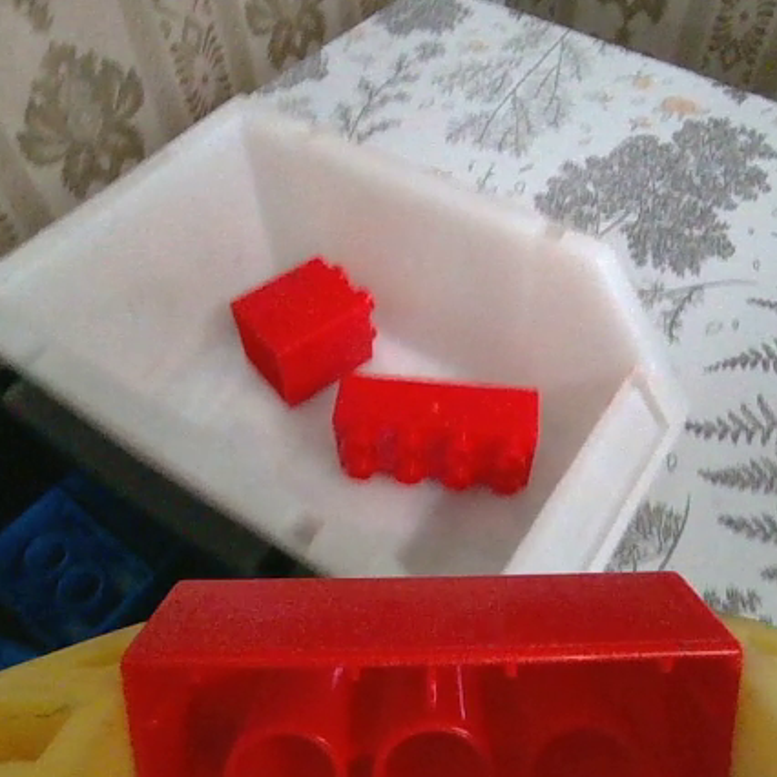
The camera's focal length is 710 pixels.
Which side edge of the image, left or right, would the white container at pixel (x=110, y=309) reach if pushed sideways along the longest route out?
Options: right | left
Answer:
right
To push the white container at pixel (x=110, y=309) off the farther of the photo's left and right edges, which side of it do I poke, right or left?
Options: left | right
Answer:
left
